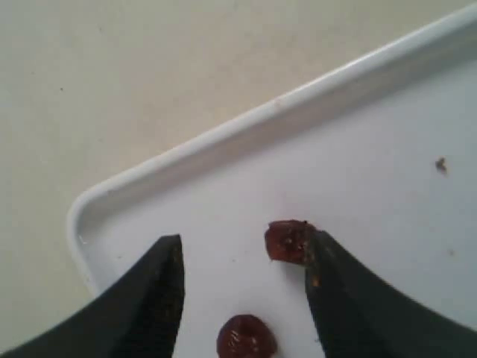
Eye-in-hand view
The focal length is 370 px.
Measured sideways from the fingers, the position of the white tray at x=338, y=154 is 4.5 centimetres to the right.
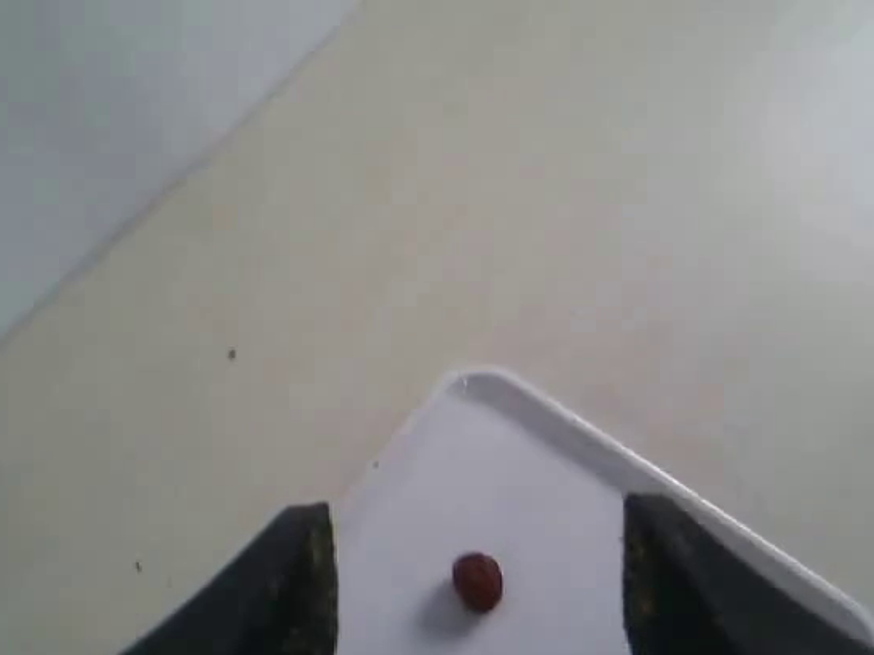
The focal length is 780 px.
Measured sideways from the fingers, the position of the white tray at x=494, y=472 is 1.4 centimetres to the right.
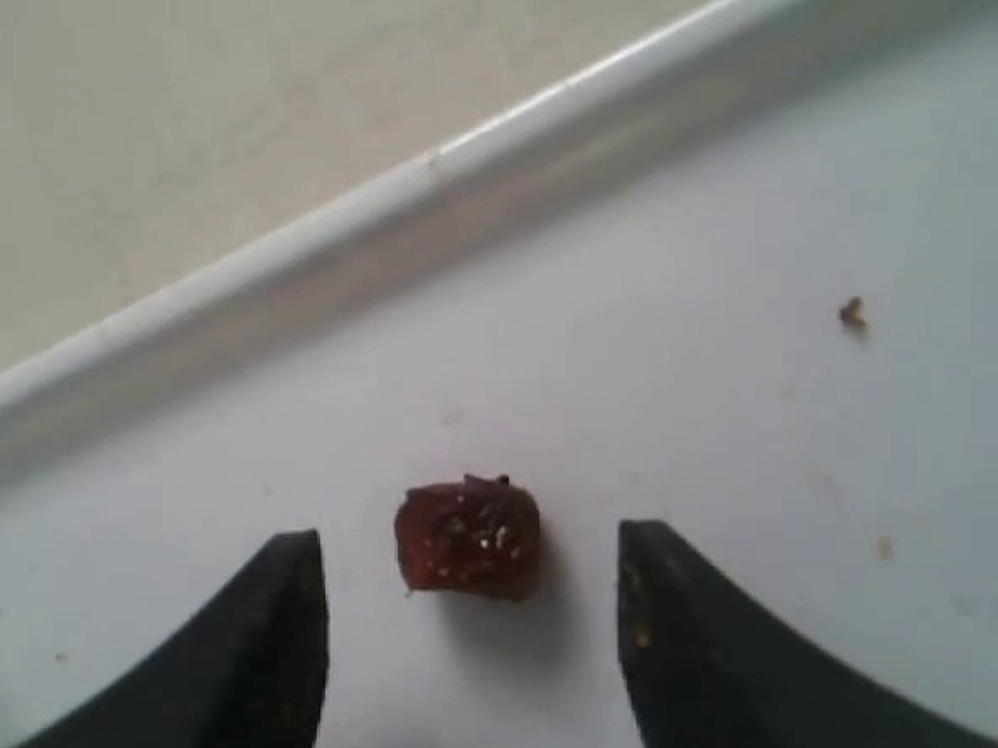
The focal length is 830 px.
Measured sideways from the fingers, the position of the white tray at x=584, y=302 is 2.1 centimetres to the right.
